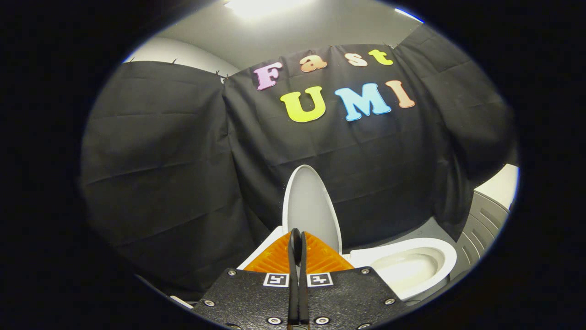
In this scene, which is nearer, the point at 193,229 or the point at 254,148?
the point at 193,229

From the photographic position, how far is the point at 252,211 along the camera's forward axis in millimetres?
1109

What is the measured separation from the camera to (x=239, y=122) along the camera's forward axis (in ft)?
3.474

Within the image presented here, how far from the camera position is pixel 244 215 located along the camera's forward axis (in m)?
1.026

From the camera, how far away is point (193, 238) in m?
0.619

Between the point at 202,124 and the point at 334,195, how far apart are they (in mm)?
1126

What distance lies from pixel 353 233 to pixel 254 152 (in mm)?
1046

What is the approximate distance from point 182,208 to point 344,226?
109.4 centimetres

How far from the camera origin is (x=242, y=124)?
1.048 m

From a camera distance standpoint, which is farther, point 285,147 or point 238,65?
point 238,65

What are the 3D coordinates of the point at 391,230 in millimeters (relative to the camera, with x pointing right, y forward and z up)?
(773, 985, -571)

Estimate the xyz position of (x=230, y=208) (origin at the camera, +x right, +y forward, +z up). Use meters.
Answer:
(-0.479, 0.938, -0.297)

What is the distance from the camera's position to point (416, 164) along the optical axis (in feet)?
2.886

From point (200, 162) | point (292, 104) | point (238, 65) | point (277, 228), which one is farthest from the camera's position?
point (238, 65)

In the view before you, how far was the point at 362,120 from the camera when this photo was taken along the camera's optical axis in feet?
3.001

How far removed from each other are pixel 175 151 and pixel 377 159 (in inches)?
51.16

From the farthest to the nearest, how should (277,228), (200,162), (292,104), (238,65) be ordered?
(238,65) → (292,104) → (200,162) → (277,228)

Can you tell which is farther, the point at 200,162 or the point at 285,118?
the point at 285,118

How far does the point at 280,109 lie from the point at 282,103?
5.7 cm

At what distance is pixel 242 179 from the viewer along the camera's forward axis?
1086 millimetres

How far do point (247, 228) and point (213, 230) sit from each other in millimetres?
290

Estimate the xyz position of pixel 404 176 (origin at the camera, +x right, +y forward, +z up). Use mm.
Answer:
(782, 910, -44)

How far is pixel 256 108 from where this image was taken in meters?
1.030
